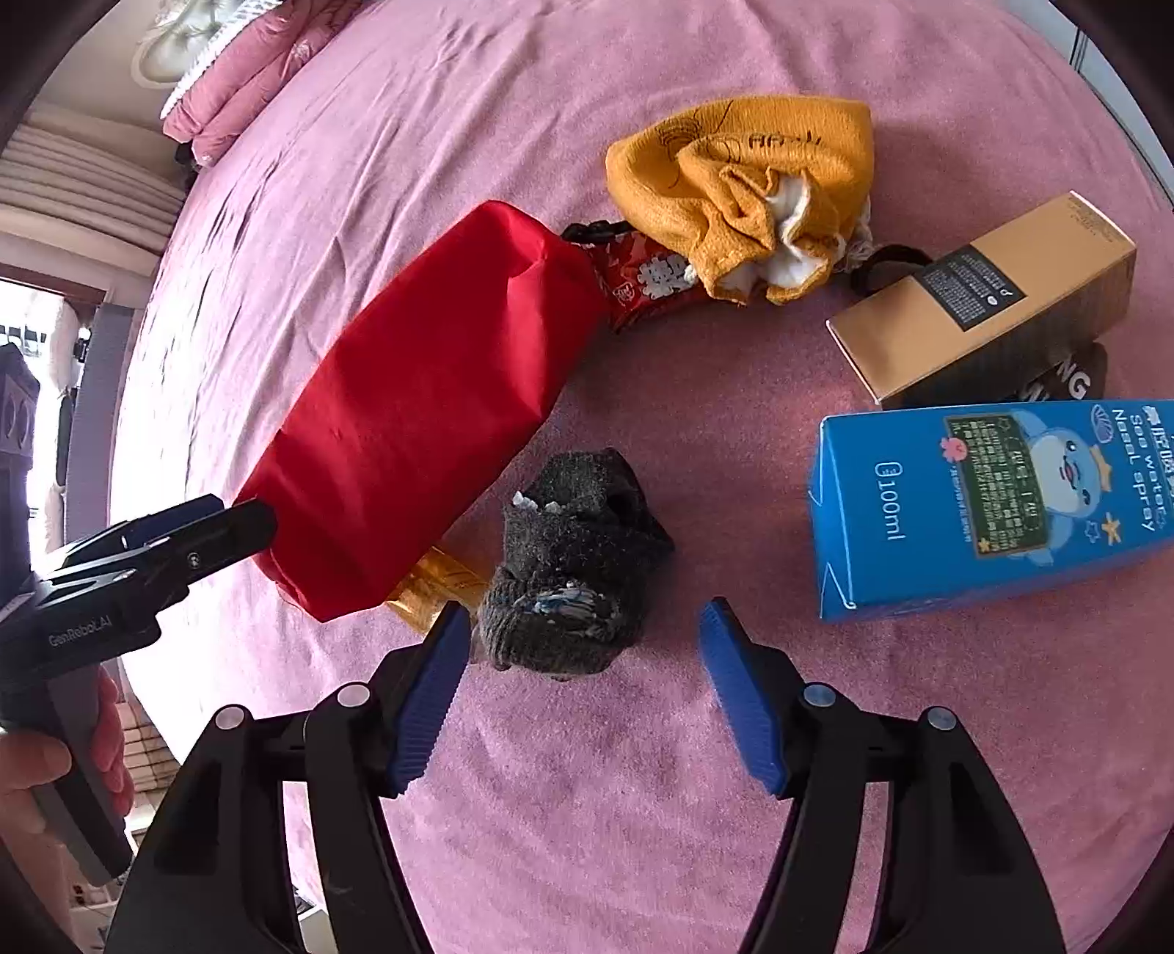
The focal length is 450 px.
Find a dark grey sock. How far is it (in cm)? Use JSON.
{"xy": [564, 604], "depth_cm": 12.5}
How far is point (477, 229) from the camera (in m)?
0.16
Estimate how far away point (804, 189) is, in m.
0.09
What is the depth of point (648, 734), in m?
0.16
